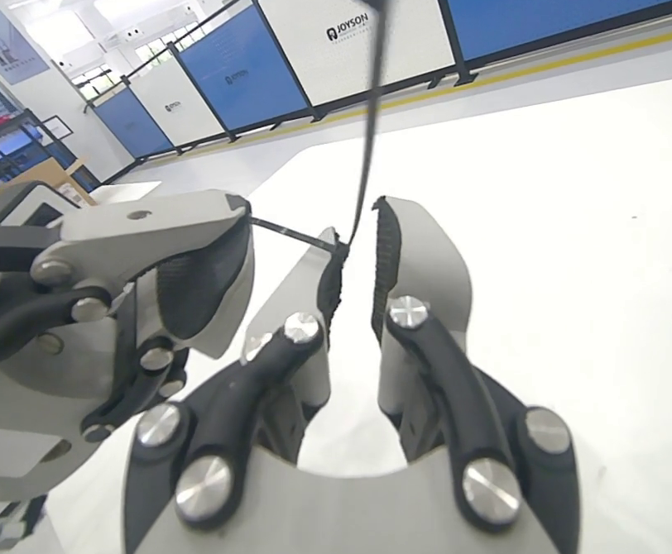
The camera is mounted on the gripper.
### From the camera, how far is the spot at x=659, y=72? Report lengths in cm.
Roughly 132.0 cm

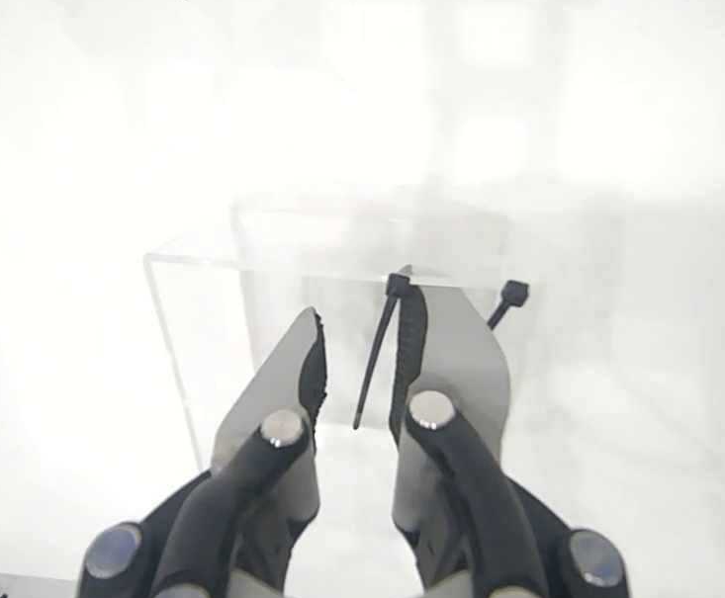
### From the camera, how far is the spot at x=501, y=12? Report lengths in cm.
Roughly 10.6 cm

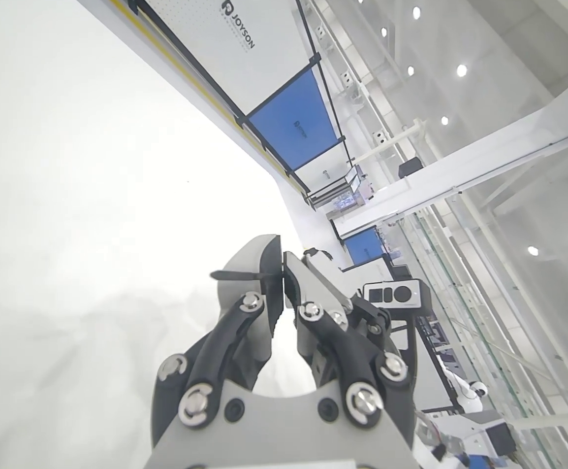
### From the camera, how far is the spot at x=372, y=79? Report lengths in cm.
Roughly 500.5 cm

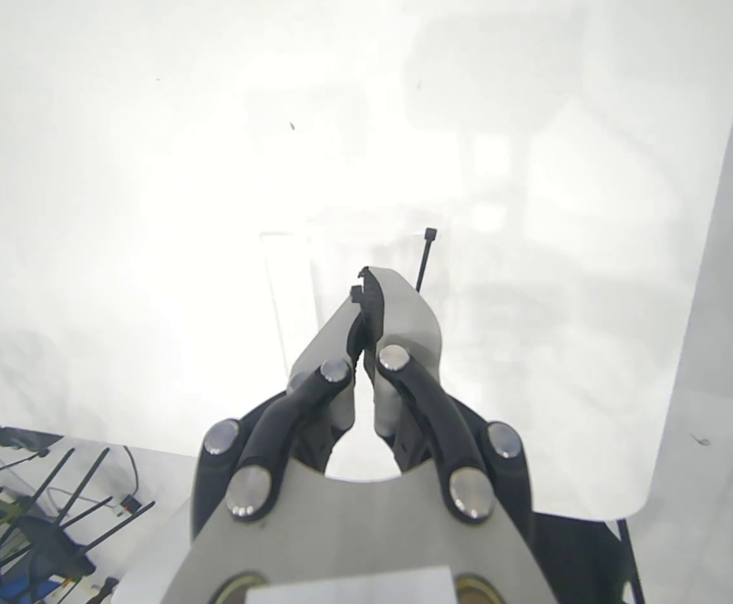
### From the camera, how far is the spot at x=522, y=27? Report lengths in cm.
Roughly 11.5 cm

